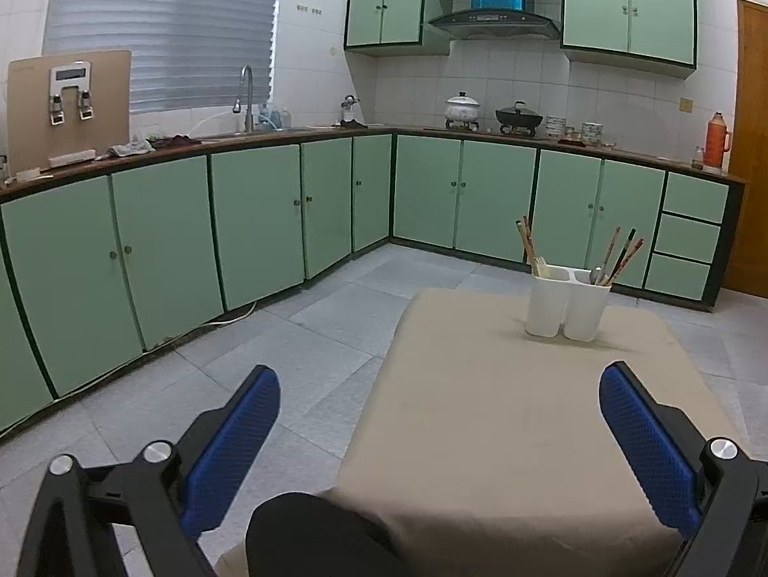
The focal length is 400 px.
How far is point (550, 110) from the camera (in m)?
2.54
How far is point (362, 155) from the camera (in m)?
2.25
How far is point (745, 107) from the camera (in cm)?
190.5
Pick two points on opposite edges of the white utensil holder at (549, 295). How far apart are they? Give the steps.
True size ≈ 14.0 cm
Edge pixels: (544, 336), (553, 265)
Apparent size = √((553 − 544)² + (336 − 265)²) = 72 px
